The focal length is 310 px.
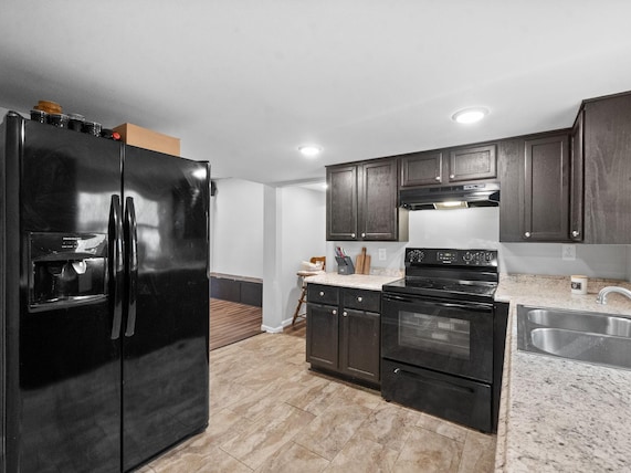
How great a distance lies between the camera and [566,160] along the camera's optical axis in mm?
2177

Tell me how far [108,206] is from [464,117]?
2150 mm

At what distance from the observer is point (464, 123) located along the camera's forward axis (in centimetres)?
209

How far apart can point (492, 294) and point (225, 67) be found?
88.1 inches

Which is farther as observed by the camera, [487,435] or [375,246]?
[375,246]

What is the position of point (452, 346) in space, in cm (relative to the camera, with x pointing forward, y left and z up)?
(229, -104, -83)

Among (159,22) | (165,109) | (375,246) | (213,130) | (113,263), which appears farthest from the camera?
(375,246)

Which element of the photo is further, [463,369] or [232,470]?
[463,369]

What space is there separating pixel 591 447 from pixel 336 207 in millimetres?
2860

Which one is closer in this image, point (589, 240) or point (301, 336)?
point (589, 240)

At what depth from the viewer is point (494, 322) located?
2.13 metres

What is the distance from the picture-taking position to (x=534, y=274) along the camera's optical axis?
2560 mm

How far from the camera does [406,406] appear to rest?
2.49 meters

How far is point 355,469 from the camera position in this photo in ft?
6.01

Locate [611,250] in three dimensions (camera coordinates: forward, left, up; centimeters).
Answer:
(230, -229, -11)

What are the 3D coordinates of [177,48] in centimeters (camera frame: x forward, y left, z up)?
(133, 58, 80)

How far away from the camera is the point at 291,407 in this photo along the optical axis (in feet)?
8.21

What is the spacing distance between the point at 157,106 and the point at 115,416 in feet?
5.70

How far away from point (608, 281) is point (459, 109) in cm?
179

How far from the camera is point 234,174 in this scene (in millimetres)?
3864

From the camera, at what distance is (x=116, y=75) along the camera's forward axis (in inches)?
61.2

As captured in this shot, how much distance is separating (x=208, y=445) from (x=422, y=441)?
143 cm

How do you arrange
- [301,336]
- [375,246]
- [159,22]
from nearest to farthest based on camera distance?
[159,22] < [375,246] < [301,336]
